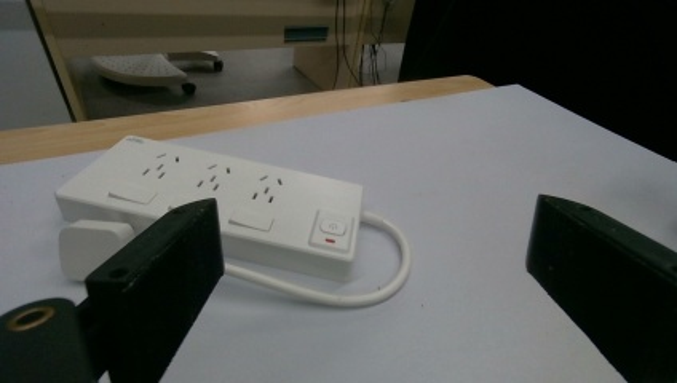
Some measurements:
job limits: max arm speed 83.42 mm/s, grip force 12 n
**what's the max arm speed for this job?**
83.42 mm/s

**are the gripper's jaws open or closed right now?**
the gripper is open, with a wide gap between its jaws.

**From where this photo was taken, how far away is pixel (337, 61)? I need it in meters.**
1.71 metres

**i need the depth for the plug at (91, 243)
I need it in meters.**
0.21 metres

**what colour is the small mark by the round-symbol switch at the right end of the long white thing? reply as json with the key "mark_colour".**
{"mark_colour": "red"}

**Note to self: check how much farther pixel (376, 43) is from the camera than the power strip at (235, 195). I need it in meters.**
1.42 metres

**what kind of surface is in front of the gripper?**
a table with a plain white covering

**How far would I have to move to get from the plug at (91, 243) to the power strip at (235, 195) in a straight line? I need it in meters.**
0.10 metres

